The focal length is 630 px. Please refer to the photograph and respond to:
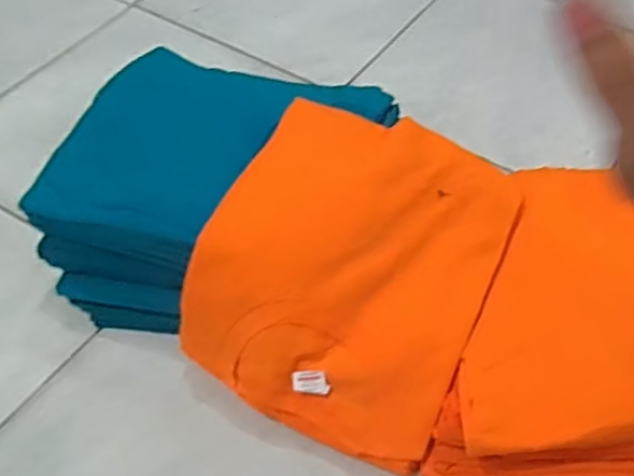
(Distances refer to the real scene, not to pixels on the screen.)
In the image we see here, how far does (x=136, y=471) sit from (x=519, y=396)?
38.2cm

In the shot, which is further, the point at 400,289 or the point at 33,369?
the point at 33,369

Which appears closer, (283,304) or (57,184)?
(283,304)

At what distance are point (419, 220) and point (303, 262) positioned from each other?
12.2cm

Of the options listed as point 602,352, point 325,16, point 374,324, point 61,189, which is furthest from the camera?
point 325,16

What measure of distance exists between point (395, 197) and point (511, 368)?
8.07 inches

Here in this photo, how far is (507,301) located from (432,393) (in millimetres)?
118

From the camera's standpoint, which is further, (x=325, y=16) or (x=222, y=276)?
(x=325, y=16)

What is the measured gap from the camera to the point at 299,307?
24.00 inches

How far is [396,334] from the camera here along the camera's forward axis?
1.996ft

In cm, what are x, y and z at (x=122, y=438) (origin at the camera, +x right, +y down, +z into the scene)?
(-19.3, 20.6, 66.3)

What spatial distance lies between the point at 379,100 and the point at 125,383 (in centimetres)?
41.7

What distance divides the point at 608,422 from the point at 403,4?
0.75m

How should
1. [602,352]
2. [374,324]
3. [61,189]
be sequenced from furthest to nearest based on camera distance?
[61,189] > [374,324] > [602,352]

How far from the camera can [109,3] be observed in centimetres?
114.3

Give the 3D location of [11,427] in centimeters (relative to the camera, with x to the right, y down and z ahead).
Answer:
(-30.5, 19.6, 68.7)

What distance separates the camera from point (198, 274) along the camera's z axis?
619mm

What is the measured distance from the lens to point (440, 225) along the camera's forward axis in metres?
0.62

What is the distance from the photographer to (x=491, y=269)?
1.985ft

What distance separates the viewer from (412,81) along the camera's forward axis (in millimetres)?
993

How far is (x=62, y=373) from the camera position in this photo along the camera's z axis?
0.72 meters

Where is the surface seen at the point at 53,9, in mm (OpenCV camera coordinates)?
(-406, -357, 1148)

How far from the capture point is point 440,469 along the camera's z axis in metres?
0.57
